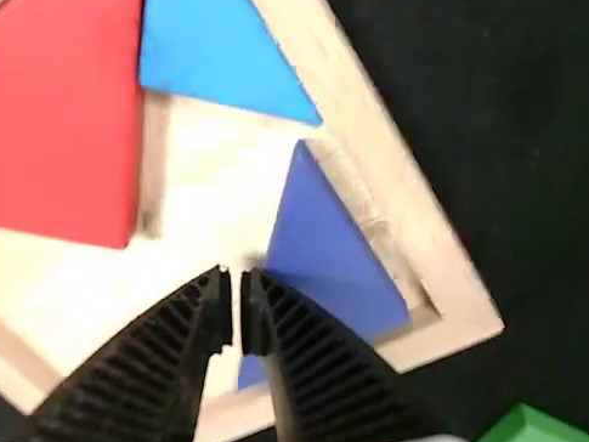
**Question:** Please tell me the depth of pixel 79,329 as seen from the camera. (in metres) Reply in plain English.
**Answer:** Pixel 79,329 appears at a camera distance of 0.144 metres.

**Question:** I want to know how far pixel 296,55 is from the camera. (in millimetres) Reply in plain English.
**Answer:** In camera coordinates, pixel 296,55 has a depth of 102 millimetres.

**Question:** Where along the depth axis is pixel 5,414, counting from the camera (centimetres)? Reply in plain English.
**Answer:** From the lens, pixel 5,414 is about 16.3 centimetres away.

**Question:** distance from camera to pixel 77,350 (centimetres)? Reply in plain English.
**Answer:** Along the camera's viewing axis, pixel 77,350 is 14.8 centimetres out.

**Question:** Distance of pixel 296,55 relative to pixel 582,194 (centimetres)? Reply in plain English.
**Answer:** The real-world distance between pixel 582,194 and pixel 296,55 is approximately 7.1 centimetres.

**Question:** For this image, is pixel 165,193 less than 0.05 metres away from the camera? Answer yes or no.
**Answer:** No

